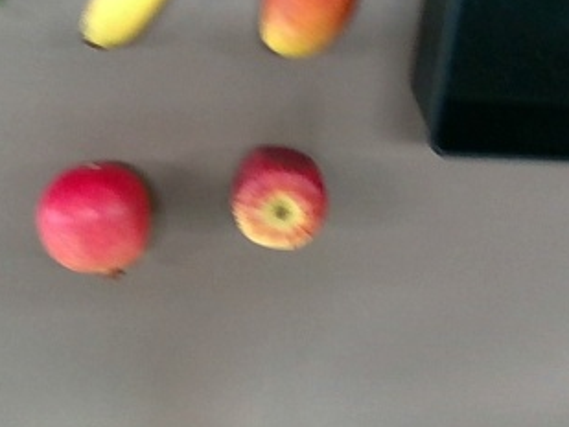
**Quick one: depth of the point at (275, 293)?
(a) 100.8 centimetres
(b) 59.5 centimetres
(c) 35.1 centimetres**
b

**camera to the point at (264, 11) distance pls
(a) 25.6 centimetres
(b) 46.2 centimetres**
b

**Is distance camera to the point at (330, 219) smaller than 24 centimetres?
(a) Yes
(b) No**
b

